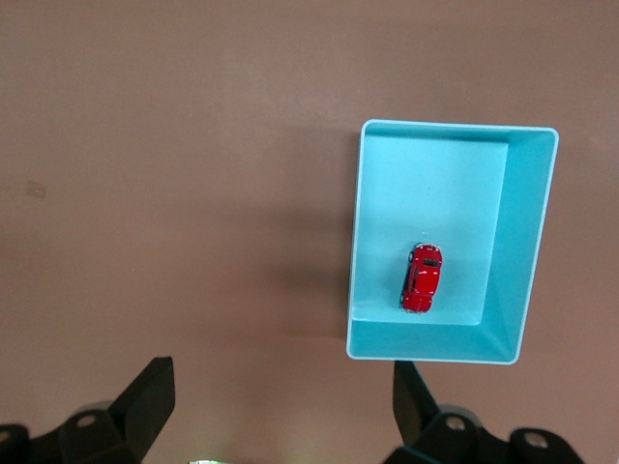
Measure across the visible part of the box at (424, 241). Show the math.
Real size ~ 25.1 cm
Opposite edges: (353, 237), (538, 249)
Apparent size = sqrt((538 - 353)**2 + (249 - 237)**2) = 185 px
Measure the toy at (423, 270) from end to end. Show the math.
Real size ~ 10.8 cm
Opposite edges: (414, 313), (430, 245)
Apparent size = sqrt((430 - 414)**2 + (313 - 245)**2) = 70 px
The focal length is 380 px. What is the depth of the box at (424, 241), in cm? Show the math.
Depth = focal length * real size / apparent size = 380 * 25.1 / 185 = 51.6 cm
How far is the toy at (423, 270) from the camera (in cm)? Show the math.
Depth = focal length * real size / apparent size = 380 * 10.8 / 70 = 58.6 cm
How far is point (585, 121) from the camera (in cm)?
54.3
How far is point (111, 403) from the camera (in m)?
0.12
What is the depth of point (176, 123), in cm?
54.6
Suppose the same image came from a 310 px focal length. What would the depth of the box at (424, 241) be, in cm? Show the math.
Depth = focal length * real size / apparent size = 310 * 25.1 / 185 = 42.1 cm
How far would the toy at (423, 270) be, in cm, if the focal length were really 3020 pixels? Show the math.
Depth = focal length * real size / apparent size = 3020 * 10.8 / 70 = 465.9 cm
